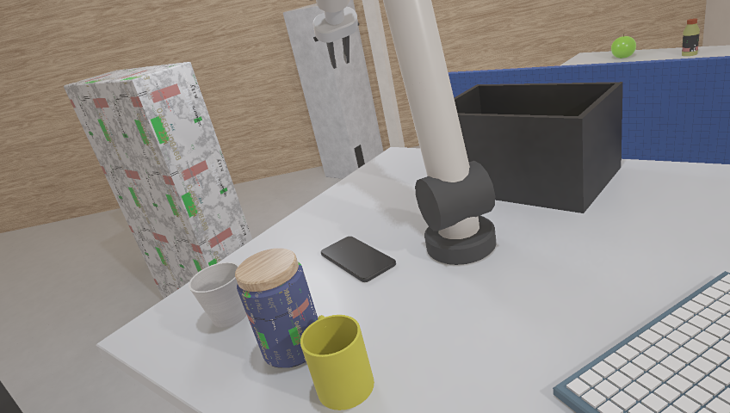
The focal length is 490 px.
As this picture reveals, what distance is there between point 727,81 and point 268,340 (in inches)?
42.07

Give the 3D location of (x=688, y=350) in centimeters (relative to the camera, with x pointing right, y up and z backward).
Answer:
(34.4, -15.3, -52.2)

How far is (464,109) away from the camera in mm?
1051

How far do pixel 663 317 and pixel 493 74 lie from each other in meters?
0.904

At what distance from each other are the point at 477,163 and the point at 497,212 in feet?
0.551

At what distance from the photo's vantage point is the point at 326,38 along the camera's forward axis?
1.035 m

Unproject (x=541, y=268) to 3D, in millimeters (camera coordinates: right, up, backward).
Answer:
(263, -92, -730)

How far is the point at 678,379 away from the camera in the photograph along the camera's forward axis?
0.493 meters

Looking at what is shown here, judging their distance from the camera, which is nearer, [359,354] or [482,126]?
[359,354]

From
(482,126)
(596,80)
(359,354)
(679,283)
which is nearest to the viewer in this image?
(359,354)

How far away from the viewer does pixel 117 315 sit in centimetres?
260.6

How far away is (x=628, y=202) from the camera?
0.844 m

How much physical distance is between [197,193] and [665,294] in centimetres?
174.1

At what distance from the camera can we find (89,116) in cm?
209.7

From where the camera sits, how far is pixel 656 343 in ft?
1.770

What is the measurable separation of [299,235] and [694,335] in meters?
0.673

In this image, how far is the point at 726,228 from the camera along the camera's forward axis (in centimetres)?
72.4

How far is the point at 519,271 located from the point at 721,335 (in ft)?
0.849

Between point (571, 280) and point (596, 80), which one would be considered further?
point (596, 80)

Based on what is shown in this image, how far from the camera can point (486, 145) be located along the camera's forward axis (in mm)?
908

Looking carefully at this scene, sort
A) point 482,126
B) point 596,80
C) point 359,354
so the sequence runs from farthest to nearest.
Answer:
point 596,80 > point 482,126 > point 359,354

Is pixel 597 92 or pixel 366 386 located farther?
pixel 597 92

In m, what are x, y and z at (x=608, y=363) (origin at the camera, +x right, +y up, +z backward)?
(0.263, -0.170, -0.531)
